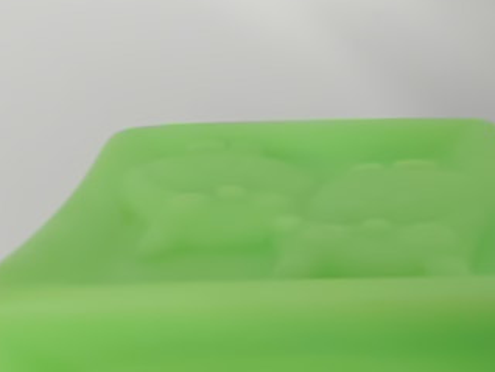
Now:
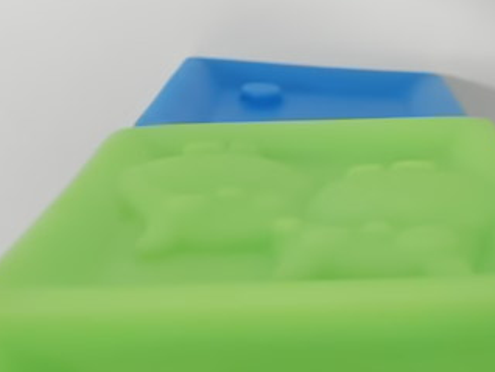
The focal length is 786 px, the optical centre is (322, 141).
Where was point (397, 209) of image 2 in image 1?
moved
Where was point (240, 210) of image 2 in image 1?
moved
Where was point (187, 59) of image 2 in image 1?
out of view
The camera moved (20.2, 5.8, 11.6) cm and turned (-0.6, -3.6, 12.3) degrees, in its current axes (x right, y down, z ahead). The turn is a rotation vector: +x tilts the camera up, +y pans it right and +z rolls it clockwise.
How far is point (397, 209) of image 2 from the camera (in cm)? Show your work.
In image 1: it moved, so can't triangulate
Depth by eye ≈ 8.3 cm
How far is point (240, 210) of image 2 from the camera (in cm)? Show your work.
In image 1: it moved, so can't triangulate
Depth by eye ≈ 8.3 cm
